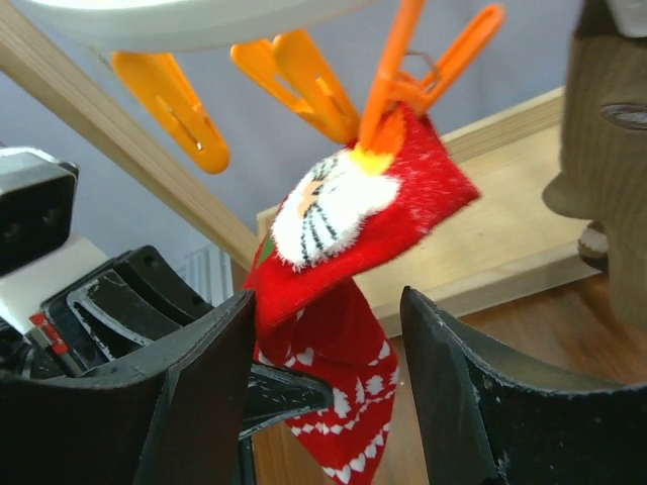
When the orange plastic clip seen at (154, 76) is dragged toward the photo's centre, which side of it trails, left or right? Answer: left
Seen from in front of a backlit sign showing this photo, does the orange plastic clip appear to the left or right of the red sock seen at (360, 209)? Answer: left
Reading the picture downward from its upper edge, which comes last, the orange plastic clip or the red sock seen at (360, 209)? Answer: the red sock
